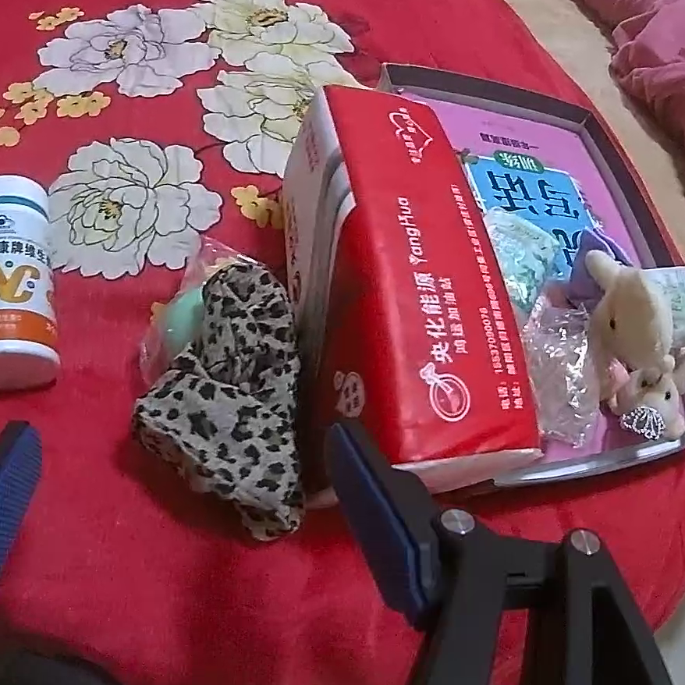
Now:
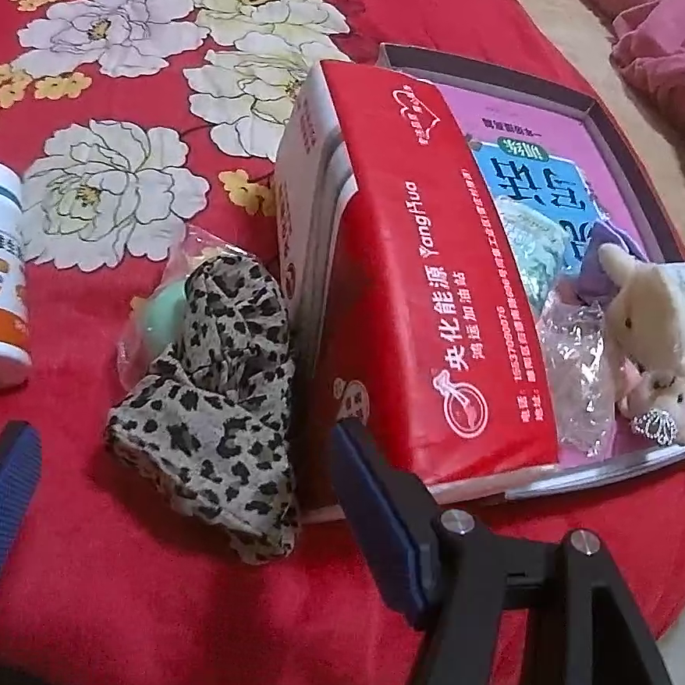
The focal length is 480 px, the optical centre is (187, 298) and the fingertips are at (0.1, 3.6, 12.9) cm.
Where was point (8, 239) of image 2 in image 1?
[38, 248]
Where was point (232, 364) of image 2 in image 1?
[244, 360]
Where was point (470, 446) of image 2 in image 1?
[453, 429]
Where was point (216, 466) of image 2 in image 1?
[231, 449]
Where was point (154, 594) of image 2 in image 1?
[172, 569]
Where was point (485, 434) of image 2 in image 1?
[467, 418]
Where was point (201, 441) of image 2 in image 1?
[217, 426]
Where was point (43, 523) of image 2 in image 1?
[72, 505]
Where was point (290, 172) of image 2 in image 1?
[296, 188]
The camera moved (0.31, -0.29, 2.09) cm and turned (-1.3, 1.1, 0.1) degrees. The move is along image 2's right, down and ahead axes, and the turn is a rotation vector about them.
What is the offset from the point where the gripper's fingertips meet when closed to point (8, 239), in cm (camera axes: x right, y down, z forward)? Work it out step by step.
In image 1: (38, 248)
Lens distortion: too large to triangulate
Estimated depth ≈ 21.0 cm
Right of the camera ≈ -8.3 cm
Down from the camera ≈ -2.8 cm
From the fingertips = (right, down, depth) − fingertips = (-8.3, -2.8, 21.0) − (0.1, 3.6, 12.9) = (-8.4, -6.4, 8.1) cm
Between the fingers? no
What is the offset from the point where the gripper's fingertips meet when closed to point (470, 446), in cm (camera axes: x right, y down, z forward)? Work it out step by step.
In image 1: (453, 429)
Lens distortion: too large to triangulate
Estimated depth ≈ 10.9 cm
Right of the camera ≈ 7.6 cm
Down from the camera ≈ 4.0 cm
From the fingertips = (right, down, depth) − fingertips = (7.6, 4.0, 10.9) − (0.1, 3.6, 12.9) = (7.5, 0.4, -2.0) cm
Between the fingers? no
